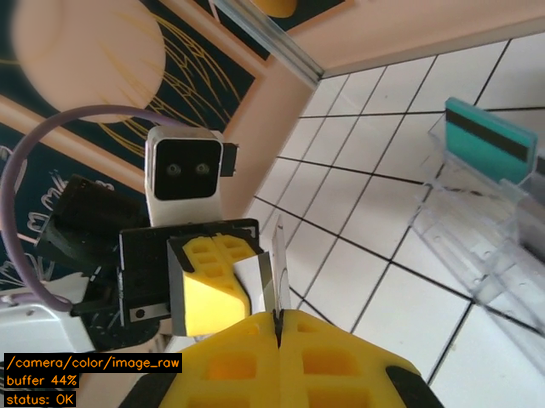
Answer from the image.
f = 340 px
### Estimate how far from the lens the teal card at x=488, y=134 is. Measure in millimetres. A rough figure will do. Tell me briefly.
Looks like 240 mm.

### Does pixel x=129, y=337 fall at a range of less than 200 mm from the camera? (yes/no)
no

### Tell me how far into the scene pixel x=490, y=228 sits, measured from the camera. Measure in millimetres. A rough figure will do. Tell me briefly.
The depth is 314 mm.

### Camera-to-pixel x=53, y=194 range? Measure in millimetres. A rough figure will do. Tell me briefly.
Around 647 mm.

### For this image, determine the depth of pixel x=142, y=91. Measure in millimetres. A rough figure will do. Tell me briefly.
Its depth is about 676 mm.

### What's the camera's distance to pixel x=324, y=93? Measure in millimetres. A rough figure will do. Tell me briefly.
Estimated at 711 mm.

